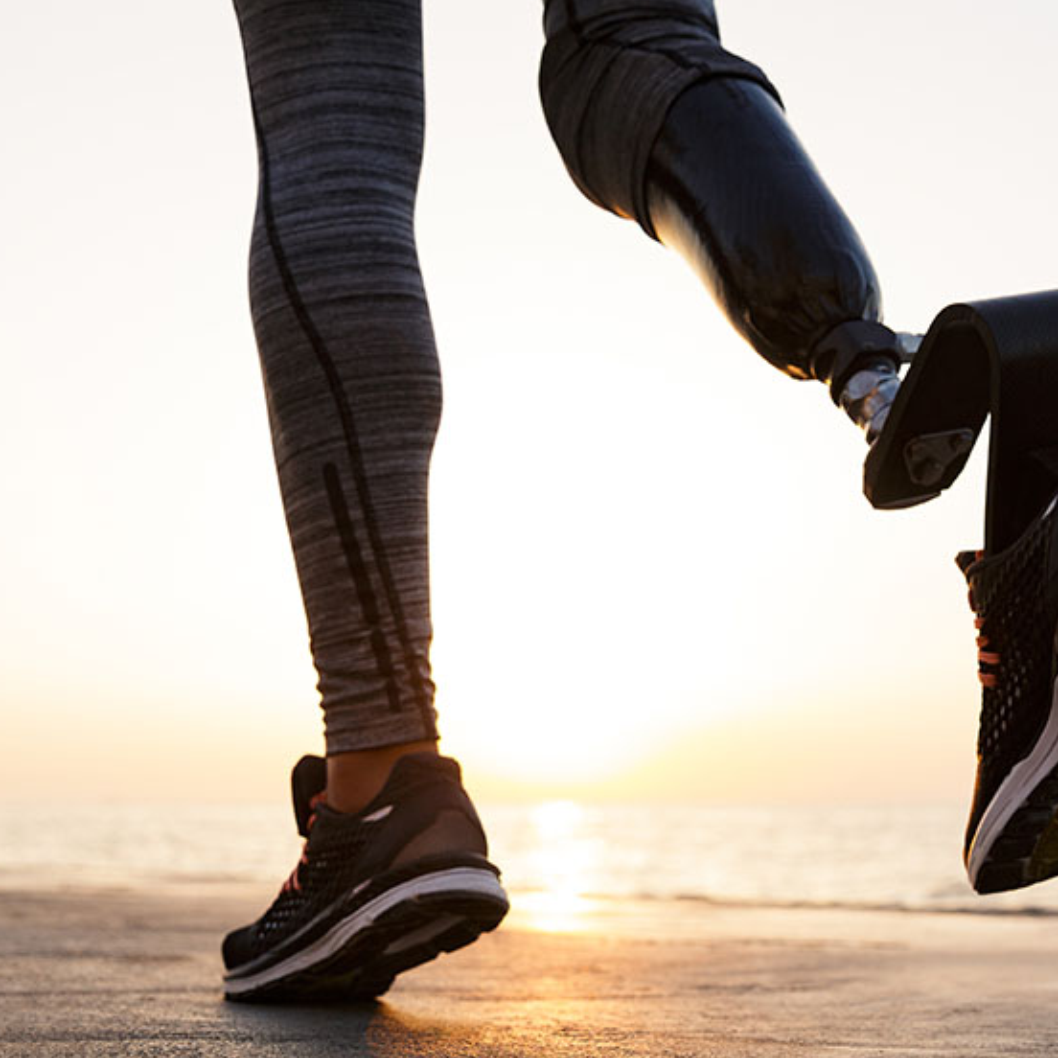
the prosthetic socket breadth - 0.09m
estimated depth of the prosthetic socket - 1.30m
camera range to the black mesh shoe upper seen at <1049, 602> - 1.23m
camera range to the black prosthetic leg seen at <840, 326> - 1.31m
